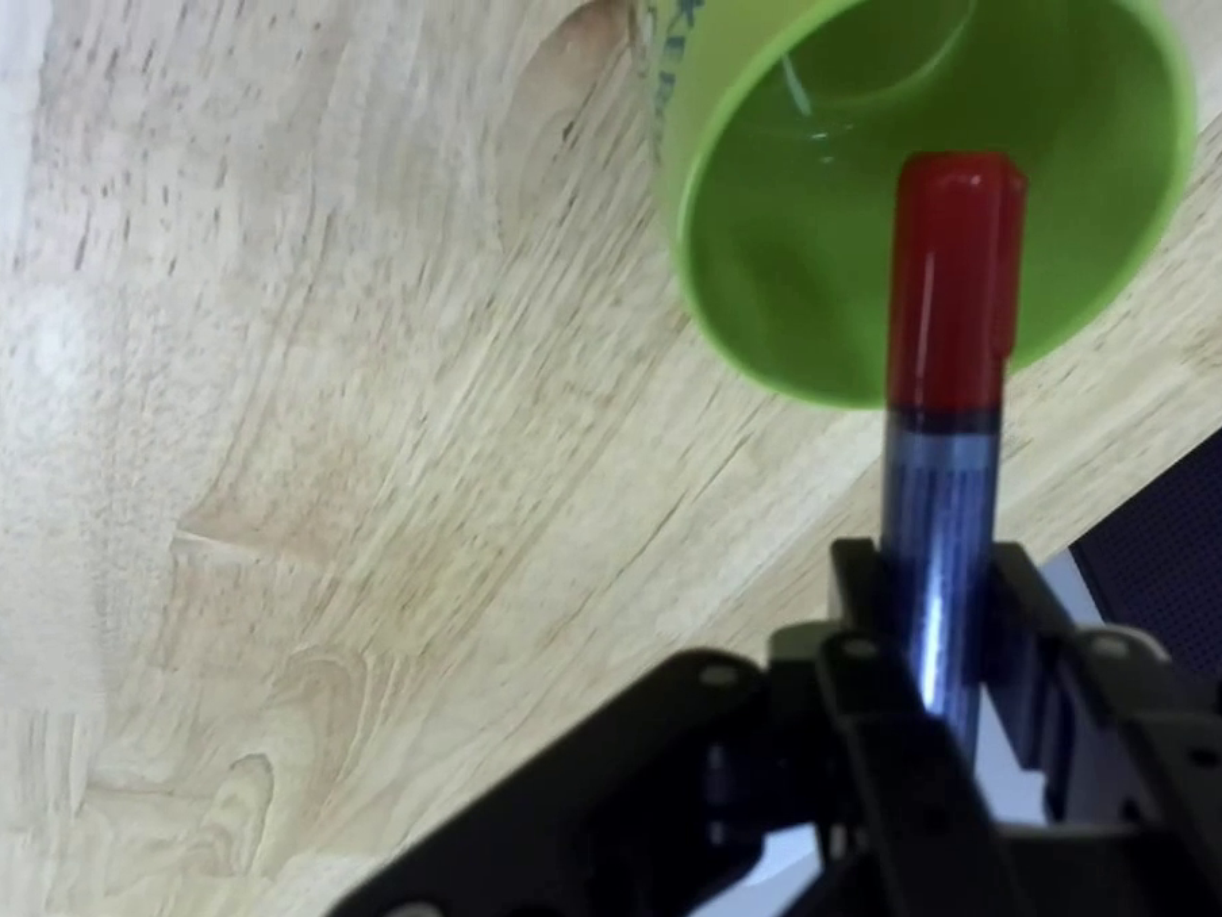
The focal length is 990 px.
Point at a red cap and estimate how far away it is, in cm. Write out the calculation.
Position in the image: (963, 187)
Endpoints: (945, 410), (965, 153)
Apparent size = sqrt((965 - 945)^2 + (410 - 153)^2) = 258 px
Physical size ≈ 3.7 cm
Depth = focal length * physical size / apparent size = 990 * 3.7 / 258 = 14.2 cm
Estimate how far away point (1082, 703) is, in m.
0.114
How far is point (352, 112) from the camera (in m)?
0.226
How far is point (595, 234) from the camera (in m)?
0.263
